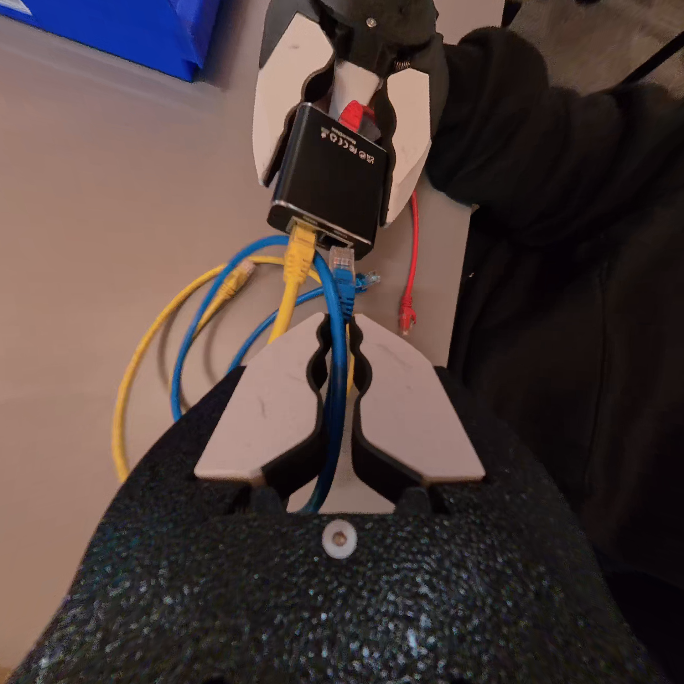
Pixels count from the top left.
viewer distance to the dark sleeve at (x=555, y=185): 26.6cm.
the blue box at (x=122, y=29) camera range: 21.5cm.
camera-to-pixel (x=601, y=107) distance: 25.5cm.
more remote of pixel (x=187, y=622) and pixel (x=171, y=458): Pixel (x=171, y=458).
depth of pixel (x=291, y=172): 12.6cm.
Distance (the blue box at (x=122, y=29), the dark sleeve at (x=555, y=185)): 37.6cm.
measured depth of pixel (x=296, y=269): 12.7cm.
sensor-to-pixel (x=681, y=540) distance: 19.5cm.
